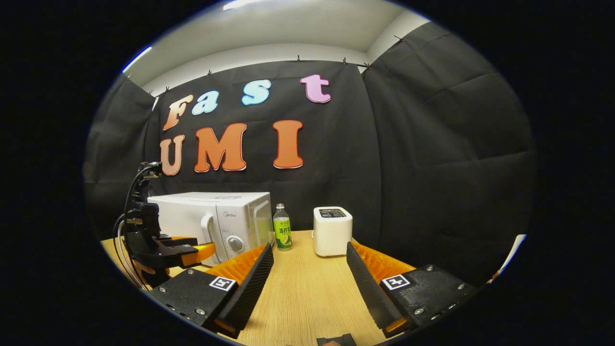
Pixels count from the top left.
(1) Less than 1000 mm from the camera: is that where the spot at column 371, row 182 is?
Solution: yes
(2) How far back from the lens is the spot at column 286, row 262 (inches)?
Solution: about 17.2 in
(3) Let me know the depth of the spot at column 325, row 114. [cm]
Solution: about 81.5 cm
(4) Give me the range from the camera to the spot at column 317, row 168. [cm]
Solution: about 80.3 cm
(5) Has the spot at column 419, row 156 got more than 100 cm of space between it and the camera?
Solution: no
